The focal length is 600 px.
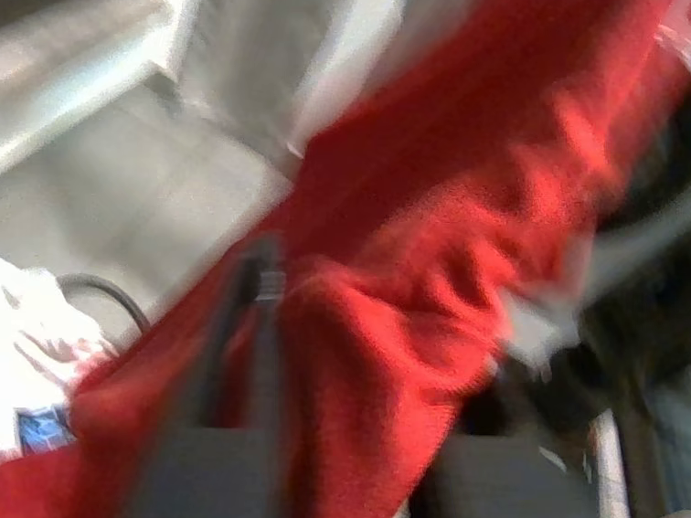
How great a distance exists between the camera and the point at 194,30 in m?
0.831

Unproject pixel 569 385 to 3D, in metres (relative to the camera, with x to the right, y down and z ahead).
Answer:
(0.205, 0.117, 0.578)

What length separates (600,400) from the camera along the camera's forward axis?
0.565 metres

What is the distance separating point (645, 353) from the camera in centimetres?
53.1

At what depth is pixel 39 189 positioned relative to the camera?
1139 millimetres

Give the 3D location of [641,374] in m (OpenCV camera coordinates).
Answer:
(0.252, 0.099, 0.543)

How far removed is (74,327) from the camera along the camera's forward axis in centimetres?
60.8

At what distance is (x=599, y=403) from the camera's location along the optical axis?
567 mm

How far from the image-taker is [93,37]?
1083 millimetres

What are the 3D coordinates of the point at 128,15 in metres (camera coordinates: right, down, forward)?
(-0.444, -0.498, 1.187)

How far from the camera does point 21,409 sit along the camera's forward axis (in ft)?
1.761

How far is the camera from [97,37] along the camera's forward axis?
43.09 inches
